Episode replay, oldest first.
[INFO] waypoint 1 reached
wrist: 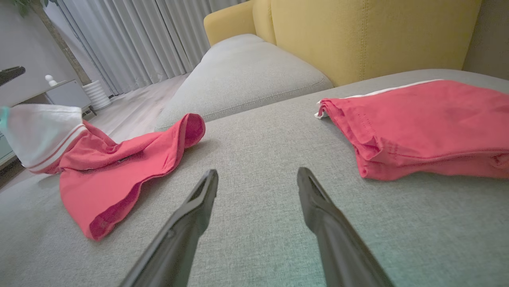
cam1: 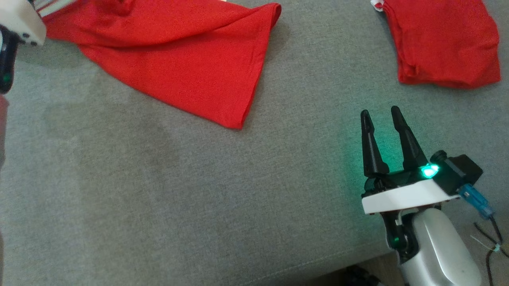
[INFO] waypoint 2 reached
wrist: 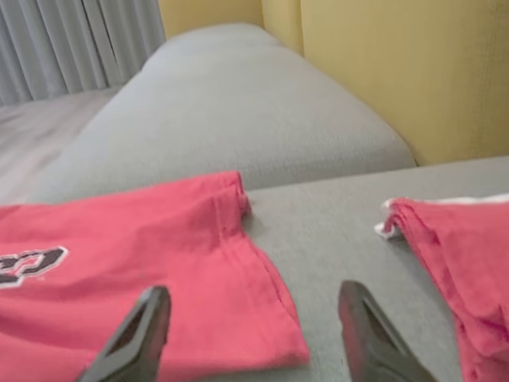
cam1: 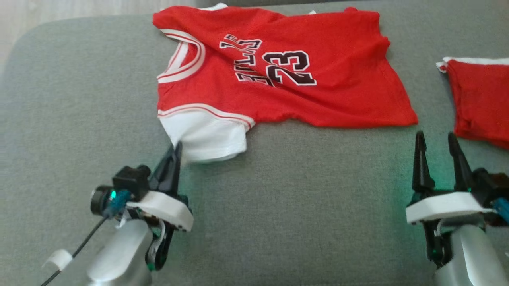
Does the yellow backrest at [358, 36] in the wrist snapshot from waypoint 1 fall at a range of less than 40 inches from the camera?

Yes

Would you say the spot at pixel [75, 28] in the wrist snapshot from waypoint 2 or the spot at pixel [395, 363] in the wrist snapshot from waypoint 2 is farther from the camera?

The spot at pixel [75, 28] in the wrist snapshot from waypoint 2

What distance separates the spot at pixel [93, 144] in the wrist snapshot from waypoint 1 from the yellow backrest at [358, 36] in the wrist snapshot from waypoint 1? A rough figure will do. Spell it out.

Twenty-three inches

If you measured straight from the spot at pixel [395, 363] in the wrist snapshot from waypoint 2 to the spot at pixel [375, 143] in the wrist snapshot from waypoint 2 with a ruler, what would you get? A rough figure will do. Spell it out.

Twenty-one inches

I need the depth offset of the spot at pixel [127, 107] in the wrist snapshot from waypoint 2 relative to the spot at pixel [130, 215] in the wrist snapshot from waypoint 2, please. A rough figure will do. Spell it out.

Twenty-one inches

